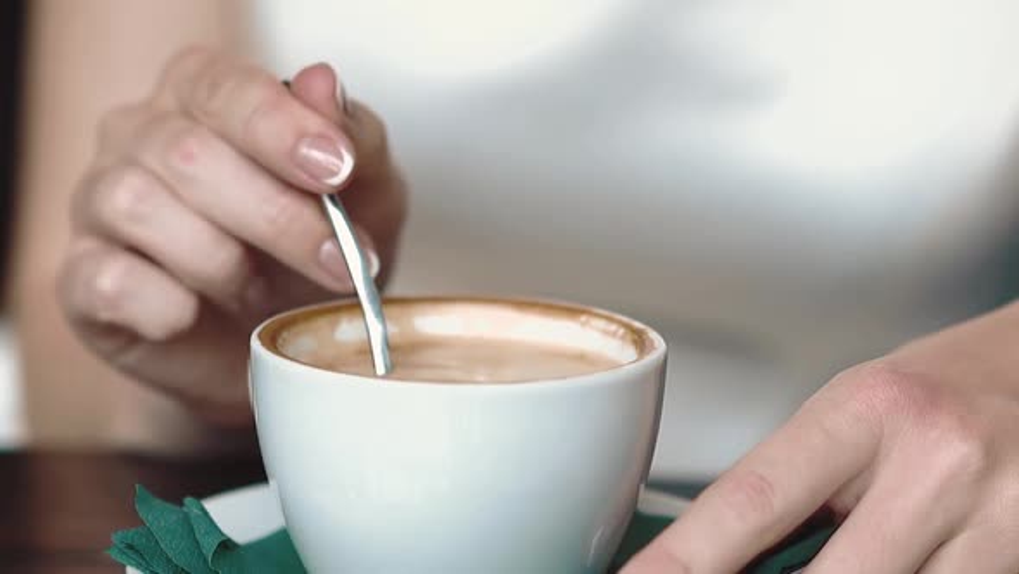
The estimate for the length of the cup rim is 91 mm.
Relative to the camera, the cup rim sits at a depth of 412 mm.
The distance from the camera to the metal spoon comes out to 432 mm.
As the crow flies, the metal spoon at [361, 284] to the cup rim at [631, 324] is 67 mm.
